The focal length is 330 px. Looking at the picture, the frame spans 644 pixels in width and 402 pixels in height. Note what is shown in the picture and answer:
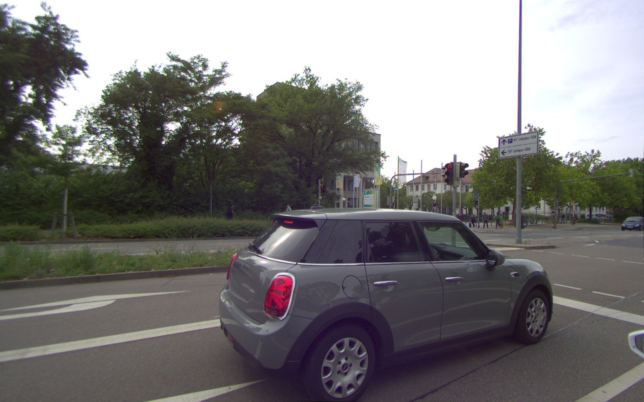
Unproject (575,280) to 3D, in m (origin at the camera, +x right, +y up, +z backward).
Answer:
(5.16, -1.53, -6.80)

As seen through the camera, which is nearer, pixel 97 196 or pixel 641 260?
pixel 641 260

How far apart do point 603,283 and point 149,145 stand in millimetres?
25486

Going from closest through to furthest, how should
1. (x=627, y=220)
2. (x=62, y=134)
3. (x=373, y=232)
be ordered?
1. (x=373, y=232)
2. (x=62, y=134)
3. (x=627, y=220)

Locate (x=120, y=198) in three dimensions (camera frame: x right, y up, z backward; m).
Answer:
(-13.55, 0.29, -21.94)

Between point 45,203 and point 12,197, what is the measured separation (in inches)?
60.7

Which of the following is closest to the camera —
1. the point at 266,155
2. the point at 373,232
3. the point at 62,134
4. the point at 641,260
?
the point at 373,232

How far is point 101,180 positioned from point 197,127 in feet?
25.0

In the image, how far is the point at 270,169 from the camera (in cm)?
2565

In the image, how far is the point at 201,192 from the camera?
2496 cm

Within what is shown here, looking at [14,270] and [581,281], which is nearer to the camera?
[14,270]

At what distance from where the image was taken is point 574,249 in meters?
12.3

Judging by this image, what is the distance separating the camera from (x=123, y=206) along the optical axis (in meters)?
21.9

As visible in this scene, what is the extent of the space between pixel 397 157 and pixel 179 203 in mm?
33776

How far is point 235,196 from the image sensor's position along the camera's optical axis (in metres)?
25.9

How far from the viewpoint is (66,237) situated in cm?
1448

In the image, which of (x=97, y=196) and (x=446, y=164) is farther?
(x=97, y=196)

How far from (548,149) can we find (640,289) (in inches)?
1604

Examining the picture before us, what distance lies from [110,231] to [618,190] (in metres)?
71.7

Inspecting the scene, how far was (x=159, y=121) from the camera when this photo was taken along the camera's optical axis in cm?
2507

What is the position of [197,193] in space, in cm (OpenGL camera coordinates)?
(-961, 72, -2495)

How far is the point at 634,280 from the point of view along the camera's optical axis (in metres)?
6.92

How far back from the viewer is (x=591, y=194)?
55.9 metres
